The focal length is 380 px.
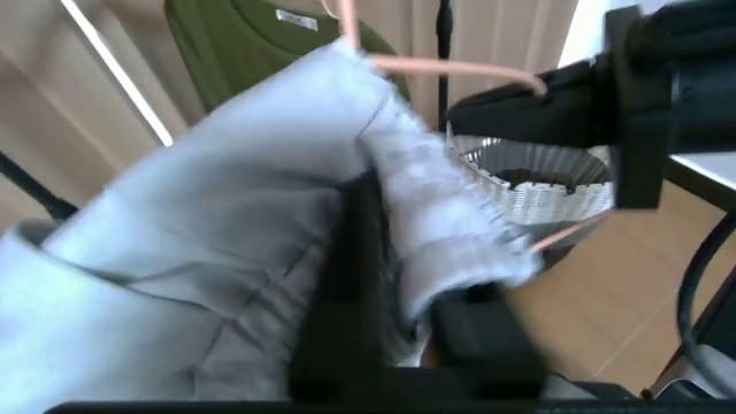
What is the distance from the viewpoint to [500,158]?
48.67 inches

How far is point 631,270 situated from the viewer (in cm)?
118.2

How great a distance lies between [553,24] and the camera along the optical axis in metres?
1.383

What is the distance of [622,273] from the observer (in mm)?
1179

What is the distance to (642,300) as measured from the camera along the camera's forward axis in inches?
43.96

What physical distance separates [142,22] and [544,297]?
123.5 cm

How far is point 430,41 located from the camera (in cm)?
103.8

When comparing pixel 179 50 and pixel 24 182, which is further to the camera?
pixel 179 50

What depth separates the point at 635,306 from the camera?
43.51 inches

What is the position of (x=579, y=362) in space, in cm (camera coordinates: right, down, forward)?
(58.6, 42.8, 102.6)

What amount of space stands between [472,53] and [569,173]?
0.488 m

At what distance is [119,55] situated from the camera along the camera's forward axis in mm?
599

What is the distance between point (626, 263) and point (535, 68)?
0.790 m

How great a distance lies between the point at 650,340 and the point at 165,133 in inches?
51.73

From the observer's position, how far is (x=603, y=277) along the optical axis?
1178mm

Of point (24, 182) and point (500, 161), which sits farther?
point (500, 161)

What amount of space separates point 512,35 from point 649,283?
0.895 m

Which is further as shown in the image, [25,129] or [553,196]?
[553,196]

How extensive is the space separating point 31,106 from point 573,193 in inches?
43.26

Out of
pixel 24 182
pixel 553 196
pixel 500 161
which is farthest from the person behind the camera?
pixel 500 161

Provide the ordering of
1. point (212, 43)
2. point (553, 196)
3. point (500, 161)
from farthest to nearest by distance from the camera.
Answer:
1. point (500, 161)
2. point (553, 196)
3. point (212, 43)

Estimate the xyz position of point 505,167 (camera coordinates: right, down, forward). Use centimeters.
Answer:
(46.5, -12.7, 124.7)

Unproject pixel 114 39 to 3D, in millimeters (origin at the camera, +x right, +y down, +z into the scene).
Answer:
(-382, -255, 581)
